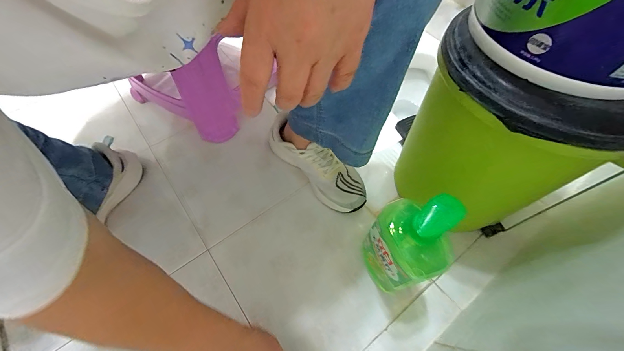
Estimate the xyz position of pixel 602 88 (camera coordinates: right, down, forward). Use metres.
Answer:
(0.275, -0.082, 0.250)

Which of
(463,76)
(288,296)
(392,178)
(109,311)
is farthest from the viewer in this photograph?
(392,178)

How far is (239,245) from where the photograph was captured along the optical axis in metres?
0.524

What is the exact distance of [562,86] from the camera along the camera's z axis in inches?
10.25

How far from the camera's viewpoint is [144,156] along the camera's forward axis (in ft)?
2.003

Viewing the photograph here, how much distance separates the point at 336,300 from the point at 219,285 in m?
0.212

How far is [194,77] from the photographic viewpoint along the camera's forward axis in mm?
521

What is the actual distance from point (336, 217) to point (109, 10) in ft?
1.509

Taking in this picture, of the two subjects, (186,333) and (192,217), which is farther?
(192,217)

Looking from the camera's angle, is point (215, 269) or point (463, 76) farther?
point (215, 269)

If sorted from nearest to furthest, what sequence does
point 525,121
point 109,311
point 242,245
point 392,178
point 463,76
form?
point 109,311, point 525,121, point 463,76, point 242,245, point 392,178

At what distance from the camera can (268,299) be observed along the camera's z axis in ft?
1.541

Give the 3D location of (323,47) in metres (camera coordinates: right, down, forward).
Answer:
(0.007, -0.078, 0.161)

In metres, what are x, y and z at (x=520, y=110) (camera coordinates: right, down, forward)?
(0.211, -0.066, 0.268)

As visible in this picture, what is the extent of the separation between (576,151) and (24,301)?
0.479 metres

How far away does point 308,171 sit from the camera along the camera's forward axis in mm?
536

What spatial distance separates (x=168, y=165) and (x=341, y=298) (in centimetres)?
47.3

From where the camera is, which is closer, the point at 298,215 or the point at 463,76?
the point at 463,76

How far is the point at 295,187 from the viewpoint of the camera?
22.43 inches

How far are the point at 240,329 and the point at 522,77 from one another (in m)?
0.427

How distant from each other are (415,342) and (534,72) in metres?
0.414

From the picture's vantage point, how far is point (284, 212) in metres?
0.552

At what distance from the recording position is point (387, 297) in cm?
46.8
